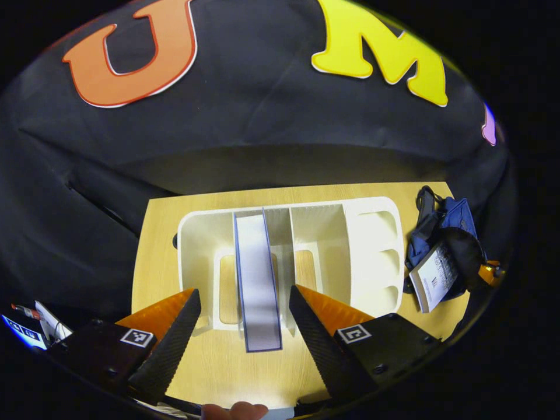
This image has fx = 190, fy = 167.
how far away is the white bookshelf at (370, 233) from the camera in this shot
In centimeters, please. Answer in JSON.
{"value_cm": 27.7}
Give an estimate of the distance between the spot at (318, 114) and the white bookshelf at (370, 233). In centimeters, please. Answer in JSON.
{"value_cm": 24.1}
From this vantage point, how far off is the spot at (168, 143), in centimeters? Answer in JSON.
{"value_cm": 27.7}
distance from camera to the spot at (310, 120), in centimeters? Answer in JSON.
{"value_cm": 28.8}
Need depth of the spot at (156, 231) from the camera. In centimeters, please. Answer in JSON.
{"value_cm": 42.7}
For my depth test, please say which of the spot at (209, 341) and the spot at (212, 91) is the farther object. Answer in JSON.
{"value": "spot at (209, 341)"}
Calculate the distance from the spot at (156, 231) to the spot at (209, 341). In centimeters, please. Answer in JSON.
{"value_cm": 36.4}
